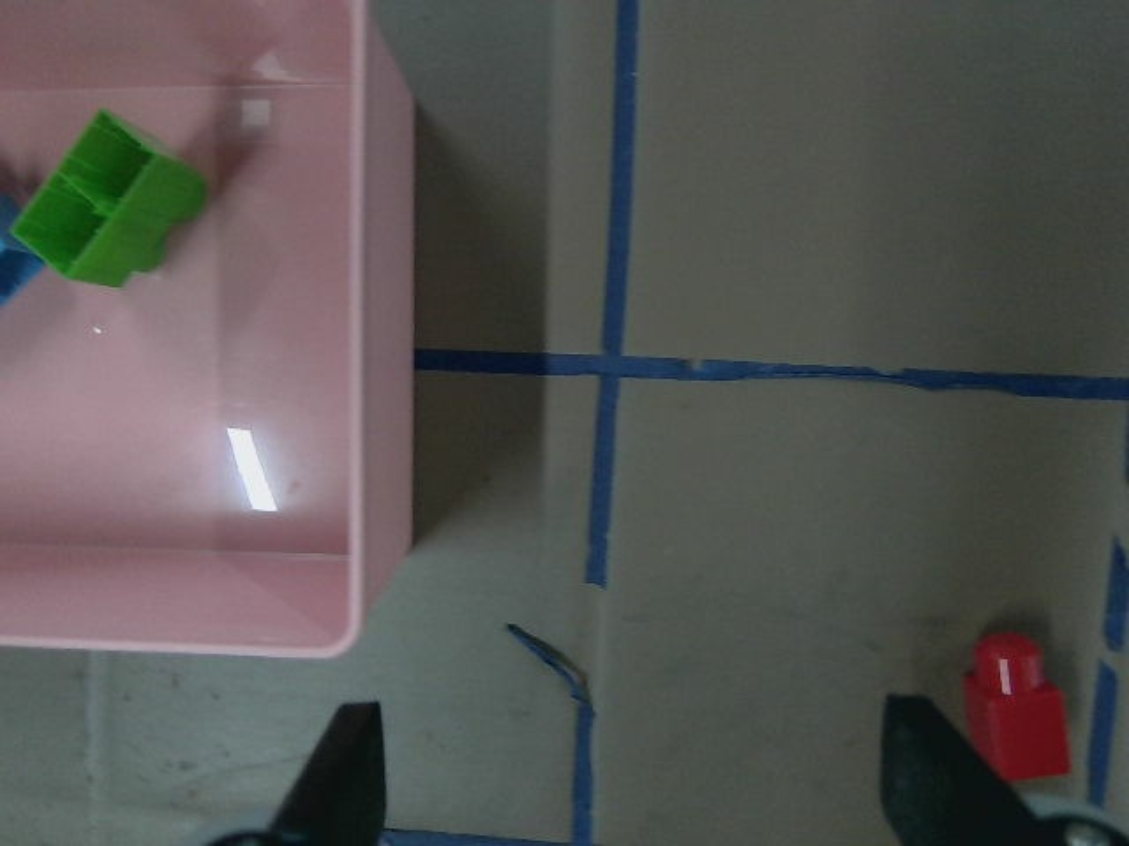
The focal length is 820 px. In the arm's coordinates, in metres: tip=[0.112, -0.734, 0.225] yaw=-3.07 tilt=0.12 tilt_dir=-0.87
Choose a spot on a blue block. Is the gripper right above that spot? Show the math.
Blue block: at (22, 263)
Where the gripper would land: (628, 537)
Error right in the picture ≈ -0.281 m
Error up in the picture ≈ 0.134 m
Picture right, in the arm's axes = (cos(yaw), sin(yaw)) = (cos(-3.07), sin(-3.07)) = (-0.997, -0.072)
Picture up, in the arm's axes = (-sin(yaw), cos(yaw)) = (0.072, -0.997)
Move = error right × picture right + error up × picture up = -0.281 × (-0.997, -0.072) + 0.134 × (0.072, -0.997) = (0.290, -0.113) m
New position = tip + move = (0.112, -0.734) + (0.290, -0.113) = (0.402, -0.847) m
Length of the move = √(0.290² + (-0.113)²) = 0.311 m
Lined up (within 0.02 m)? 0.311 ≥ 0.02, so no
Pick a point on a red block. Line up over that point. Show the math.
Red block: at (1016, 712)
Where the gripper would land: (628, 537)
Error right in the picture ≈ 0.164 m
Error up in the picture ≈ -0.073 m
Picture right, in the arm's axes = (cos(yaw), sin(yaw)) = (cos(-3.07), sin(-3.07)) = (-0.997, -0.072)
Picture up, in the arm's axes = (-sin(yaw), cos(yaw)) = (0.072, -0.997)
Move = error right × picture right + error up × picture up = 0.164 × (-0.997, -0.072) + (-0.073) × (0.072, -0.997) = (-0.169, 0.061) m
New position = tip + move = (0.112, -0.734) + (-0.169, 0.061) = (-0.057, -0.673) m
Length of the move = √((-0.169)² + 0.061²) = 0.180 m
Already lined up (within 0.02 m)? 0.180 ≥ 0.02, so no
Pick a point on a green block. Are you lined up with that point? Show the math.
Green block: at (99, 219)
Where the gripper would land: (628, 537)
Error right in the picture ≈ -0.226 m
Error up in the picture ≈ 0.147 m
Picture right, in the arm's axes = (cos(yaw), sin(yaw)) = (cos(-3.07), sin(-3.07)) = (-0.997, -0.072)
Picture up, in the arm's axes = (-sin(yaw), cos(yaw)) = (0.072, -0.997)
Move = error right × picture right + error up × picture up = -0.226 × (-0.997, -0.072) + 0.147 × (0.072, -0.997) = (0.236, -0.130) m
New position = tip + move = (0.112, -0.734) + (0.236, -0.130) = (0.348, -0.864) m
Length of the move = √(0.236² + (-0.130)²) = 0.269 m
Lined up (within 0.02 m)? 0.269 ≥ 0.02, so no
